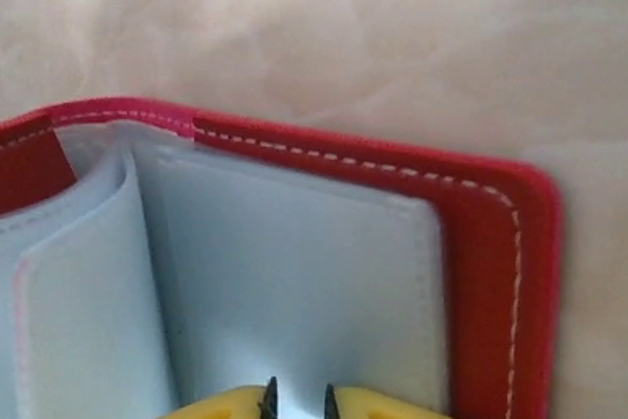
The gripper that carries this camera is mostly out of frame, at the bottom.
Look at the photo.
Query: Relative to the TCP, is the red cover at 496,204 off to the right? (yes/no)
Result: yes
